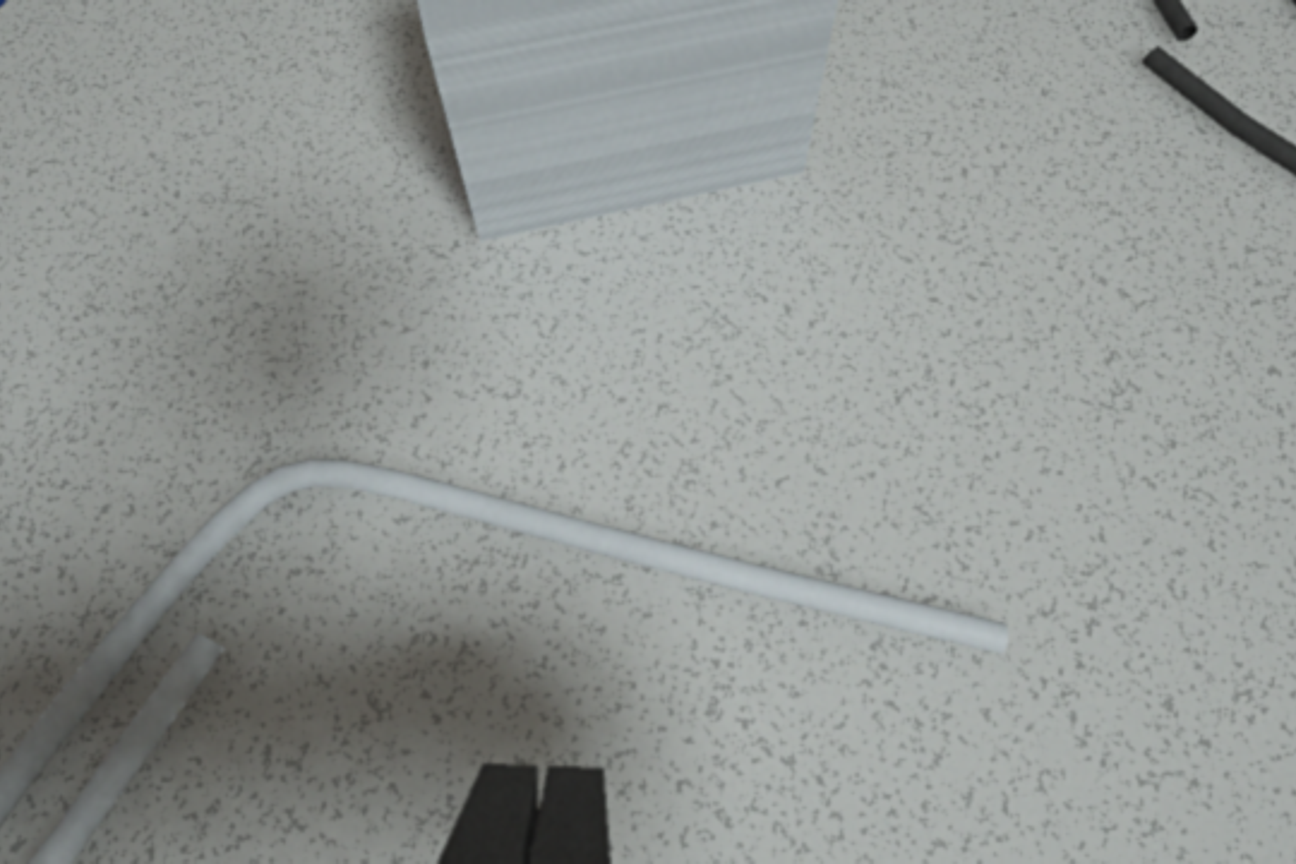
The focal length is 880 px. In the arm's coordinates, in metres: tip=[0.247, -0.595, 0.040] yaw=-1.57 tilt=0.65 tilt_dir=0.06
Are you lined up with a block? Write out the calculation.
Block: at (622, 99)
Spot straight below the gripper: (576, 848)
Gap right in the picture ≈ 0.005 m
Gap up in the picture ≈ 0.156 m
Picture right, in the arm's axes = (cos(yaw), sin(yaw)) = (cos(-1.57), sin(-1.57)) = (0.001, -1.000)
Picture up, in the arm's axes = (-sin(yaw), cos(yaw)) = (1.000, 0.001)
Move = gap right * picture right + gap up * picture up = 0.005 * (0.001, -1.000) + 0.156 * (1.000, 0.001) = (0.156, -0.005) m
Goal = tip + move = (0.247, -0.595) + (0.156, -0.005) = (0.403, -0.600) m
Length of the move = sqrt(0.156^2 + (-0.005)^2) = 0.156 m
Lined up (within 0.02 m)? 0.156 >= 0.02, so no
